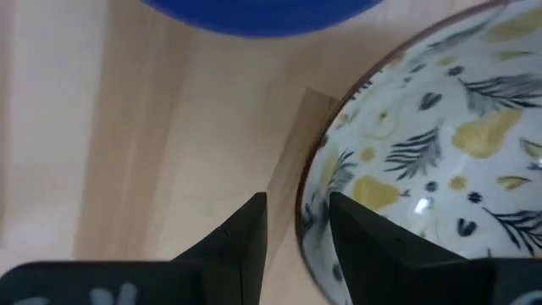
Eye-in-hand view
How much approach distance remains between the fingertips and the patterned bowl at pixel (428, 149), in centimeters? Reply in plain English. -> Around 2.5 centimetres to go.
Quick one: fingertip distance to the top blue bowl at pixel (249, 24), in centimeters? Reply in plain English. -> 6.6 centimetres from the fingertips.
Quick one: in the hand's frame, is the patterned bowl at pixel (428, 149) up or down from the tool line, and how far, in centimeters? Reply in plain English. -> 1.2 centimetres up.
